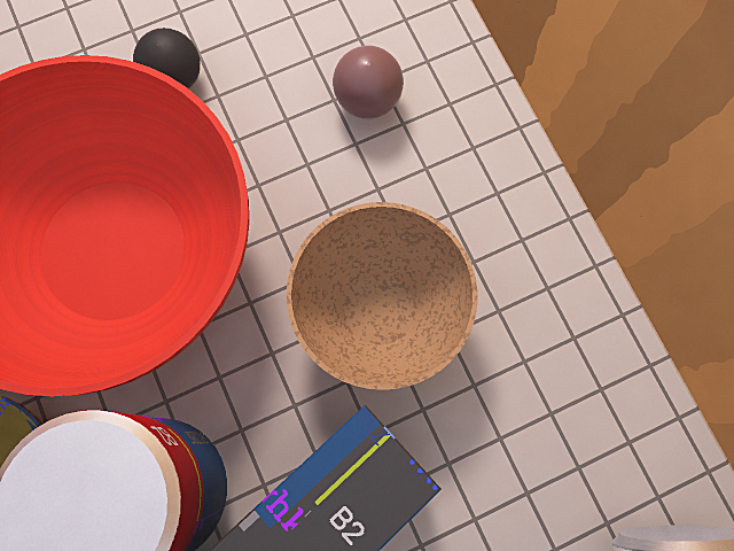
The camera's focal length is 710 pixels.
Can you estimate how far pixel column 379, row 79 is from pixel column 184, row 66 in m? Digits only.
0.111
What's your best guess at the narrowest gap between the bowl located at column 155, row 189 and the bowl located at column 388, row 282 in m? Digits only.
0.024
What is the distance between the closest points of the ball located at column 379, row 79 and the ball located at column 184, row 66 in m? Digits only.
0.079
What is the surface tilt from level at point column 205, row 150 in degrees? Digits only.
58
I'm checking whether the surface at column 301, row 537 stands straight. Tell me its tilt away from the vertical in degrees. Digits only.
90
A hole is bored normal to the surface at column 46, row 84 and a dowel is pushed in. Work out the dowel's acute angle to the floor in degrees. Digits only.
15
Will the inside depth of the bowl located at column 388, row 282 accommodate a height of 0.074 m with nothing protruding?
no
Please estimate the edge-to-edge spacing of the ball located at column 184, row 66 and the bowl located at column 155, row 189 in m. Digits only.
0.019
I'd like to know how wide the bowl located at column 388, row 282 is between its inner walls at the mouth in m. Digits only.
0.091
